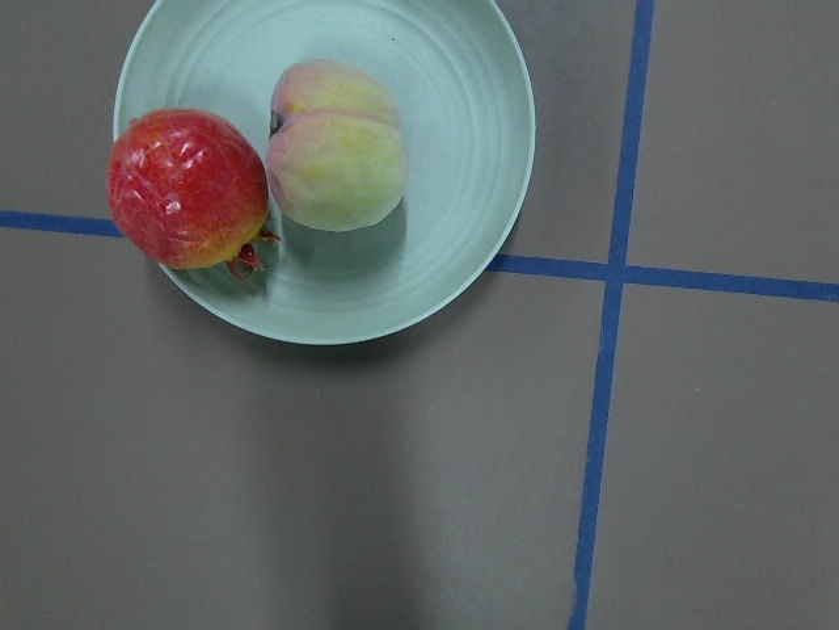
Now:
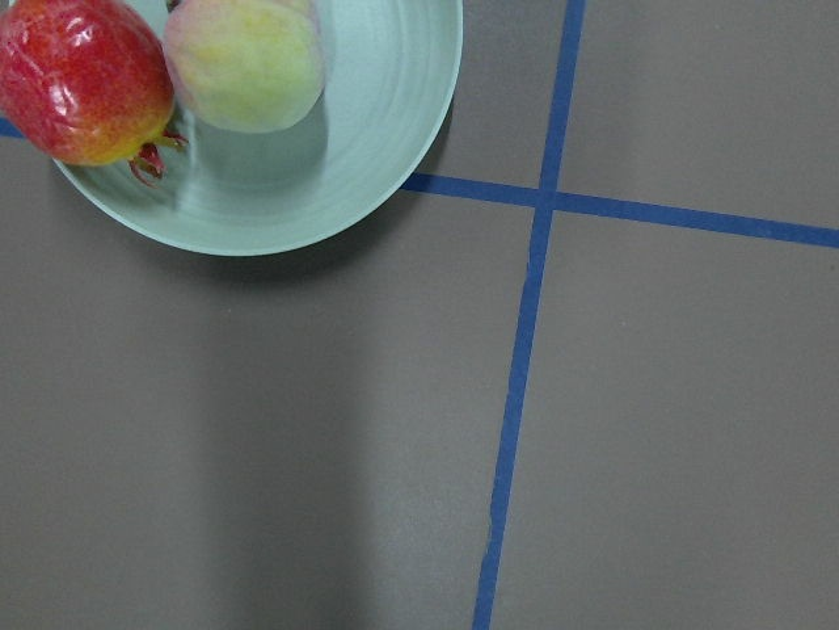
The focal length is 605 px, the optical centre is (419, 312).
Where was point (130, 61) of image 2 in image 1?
[235, 177]
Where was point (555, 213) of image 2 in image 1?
[625, 285]
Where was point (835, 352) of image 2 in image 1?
out of view
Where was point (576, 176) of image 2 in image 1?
[643, 251]
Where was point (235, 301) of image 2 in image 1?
[323, 381]
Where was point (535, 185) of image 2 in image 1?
[605, 261]
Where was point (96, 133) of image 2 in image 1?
[206, 244]
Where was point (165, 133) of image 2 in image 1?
[260, 233]
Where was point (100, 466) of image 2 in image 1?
[199, 542]
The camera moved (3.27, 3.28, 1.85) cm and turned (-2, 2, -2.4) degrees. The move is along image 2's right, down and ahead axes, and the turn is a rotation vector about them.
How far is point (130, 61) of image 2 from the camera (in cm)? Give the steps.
Same point in image 1: (235, 177)
Lens distortion: small
Corrected for the turn = (235, 177) rotated by (2, -2, 2.4) degrees = (216, 145)
Shift in x = 216 - 130 = 86 px
Pixels from centre = 216 - 419 = -203 px
Depth = (focal length * move right - pixels from centre * move ahead) / shift = (605 * 3.27 - (-203) * 1.85) / 86 = (1978.35 - (-375.55)) / 86 = 2353.9 / 86 = 27.4 cm
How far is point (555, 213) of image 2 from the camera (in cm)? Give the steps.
Same point in image 1: (625, 285)
Lens distortion: small
Corrected for the turn = (625, 285) rotated by (2, -2, 2.4) degrees = (603, 272)
Shift in y = 272 - 213 = 59 px
Pixels from centre = 272 - 312 = -40 px
Depth = (focal length * move down - pixels from centre * move ahead) / shift = (605 * 3.28 - (-40) * 1.85) / 59 = (1984.4 - (-74)) / 59 = 2058.4 / 59 = 34.9 cm
